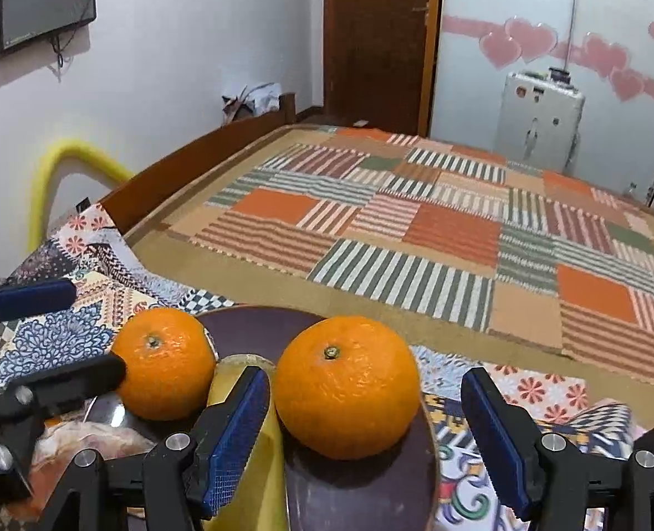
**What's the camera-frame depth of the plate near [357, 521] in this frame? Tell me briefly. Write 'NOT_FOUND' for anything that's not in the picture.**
12 cm from the camera.

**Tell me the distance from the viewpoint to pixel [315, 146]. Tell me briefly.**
About 103 cm.

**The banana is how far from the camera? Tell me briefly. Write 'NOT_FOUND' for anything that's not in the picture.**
Looks like 11 cm.

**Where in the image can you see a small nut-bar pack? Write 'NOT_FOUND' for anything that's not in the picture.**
NOT_FOUND

